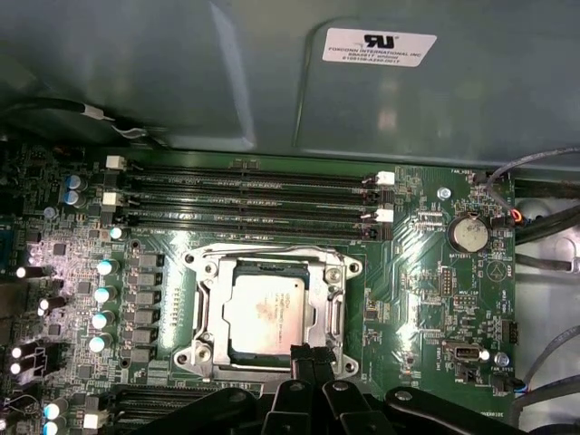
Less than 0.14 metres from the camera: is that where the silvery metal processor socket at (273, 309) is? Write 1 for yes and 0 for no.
0
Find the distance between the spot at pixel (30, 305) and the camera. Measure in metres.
Around 0.200 metres.
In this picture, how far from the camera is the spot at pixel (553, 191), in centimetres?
23.0 centimetres or so.
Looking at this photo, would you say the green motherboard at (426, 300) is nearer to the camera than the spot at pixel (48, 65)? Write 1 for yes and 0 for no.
0
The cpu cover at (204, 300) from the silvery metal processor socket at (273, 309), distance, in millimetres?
Roughly 38 millimetres in a straight line.
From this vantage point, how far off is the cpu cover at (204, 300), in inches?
7.8 inches from the camera.
